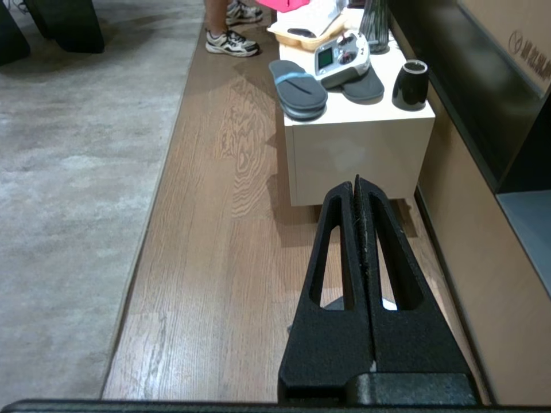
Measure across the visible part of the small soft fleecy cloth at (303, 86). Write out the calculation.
Physical size: about 11.2 cm
Opposite edges: (278, 94), (319, 82)
Size in the image = sqrt((319 - 278)^2 + (94 - 82)^2) = 43 px
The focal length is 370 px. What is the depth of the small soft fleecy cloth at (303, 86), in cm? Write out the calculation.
Distance = focal length * physical size / size in the image = 370 * 11.2 / 43 = 96.4 cm
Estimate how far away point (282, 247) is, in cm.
113.4
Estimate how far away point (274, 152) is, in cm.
143.1
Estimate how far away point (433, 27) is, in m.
1.037
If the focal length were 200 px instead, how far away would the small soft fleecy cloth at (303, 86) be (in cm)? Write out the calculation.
Distance = focal length * physical size / size in the image = 200 * 11.2 / 43 = 52.1 cm
